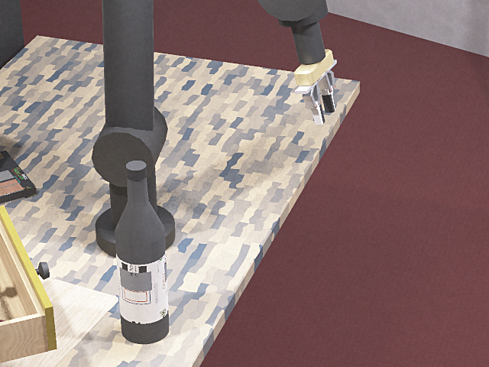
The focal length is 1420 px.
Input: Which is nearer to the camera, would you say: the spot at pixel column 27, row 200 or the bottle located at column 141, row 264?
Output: The bottle located at column 141, row 264.
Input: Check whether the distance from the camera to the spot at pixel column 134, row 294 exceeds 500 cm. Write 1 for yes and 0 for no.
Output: 0
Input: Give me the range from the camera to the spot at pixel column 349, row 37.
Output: About 529 cm.
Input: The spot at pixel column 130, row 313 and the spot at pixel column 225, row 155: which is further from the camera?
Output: The spot at pixel column 225, row 155.
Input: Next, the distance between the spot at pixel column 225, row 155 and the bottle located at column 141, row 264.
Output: About 62 cm.
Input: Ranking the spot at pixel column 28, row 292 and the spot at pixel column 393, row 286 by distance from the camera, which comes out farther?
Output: The spot at pixel column 393, row 286.
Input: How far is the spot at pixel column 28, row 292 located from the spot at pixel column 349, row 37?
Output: About 341 cm.
